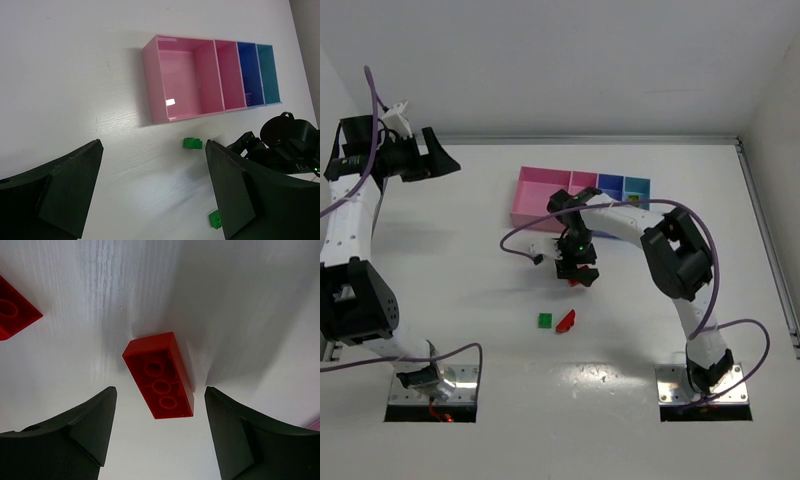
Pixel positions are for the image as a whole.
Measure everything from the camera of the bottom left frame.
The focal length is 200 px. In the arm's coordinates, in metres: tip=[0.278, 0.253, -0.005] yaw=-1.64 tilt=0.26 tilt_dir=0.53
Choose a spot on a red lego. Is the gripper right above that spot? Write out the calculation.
Red lego: pixel (160, 375)
Spot straight below the gripper: (159, 390)
Offset right in the picture ≈ 0.002 m
Offset up in the picture ≈ 0.021 m
Picture right, in the arm's axes = (cos(yaw), sin(yaw)) = (cos(-1.64), sin(-1.64)) = (-0.069, -0.998)
Picture up, in the arm's axes = (-sin(yaw), cos(yaw)) = (0.998, -0.069)
Move = offset right · picture right + offset up · picture up = 0.002 · (-0.069, -0.998) + 0.021 · (0.998, -0.069) = (0.021, -0.003) m
New position = tip + move = (0.278, 0.253) + (0.021, -0.003) = (0.299, 0.250) m
Length of the move = √(0.021² + (-0.003)²) = 0.021 m
Lined up (within 0.02 m)? 0.021 ≥ 0.02, so no
